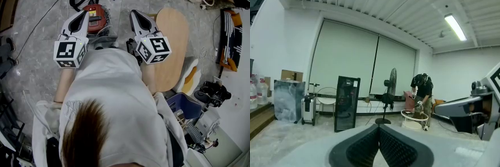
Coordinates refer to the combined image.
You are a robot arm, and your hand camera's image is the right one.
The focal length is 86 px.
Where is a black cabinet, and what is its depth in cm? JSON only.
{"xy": [347, 104], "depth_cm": 146.5}
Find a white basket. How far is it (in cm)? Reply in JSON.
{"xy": [415, 119], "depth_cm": 148.4}
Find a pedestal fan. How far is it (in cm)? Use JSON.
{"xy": [392, 91], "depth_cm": 215.9}
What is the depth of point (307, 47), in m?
1.700
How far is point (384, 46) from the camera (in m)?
2.818
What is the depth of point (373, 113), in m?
2.532
